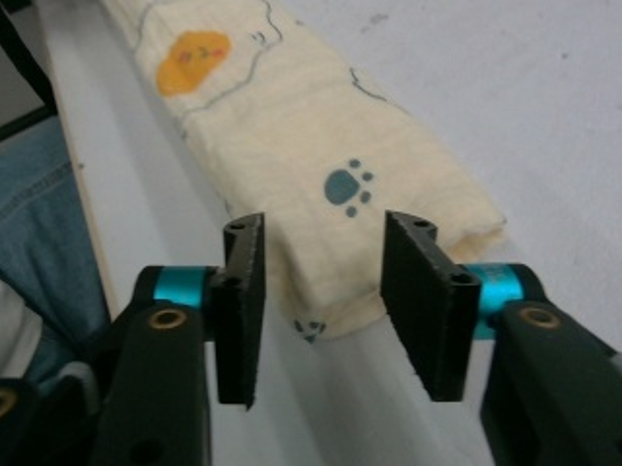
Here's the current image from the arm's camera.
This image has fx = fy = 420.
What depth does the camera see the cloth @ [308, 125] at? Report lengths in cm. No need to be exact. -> around 15 cm
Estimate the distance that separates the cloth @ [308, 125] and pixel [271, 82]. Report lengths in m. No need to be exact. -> around 0.03 m
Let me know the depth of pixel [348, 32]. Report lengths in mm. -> around 206 mm
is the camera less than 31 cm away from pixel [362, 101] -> yes
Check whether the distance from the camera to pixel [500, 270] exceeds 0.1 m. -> no
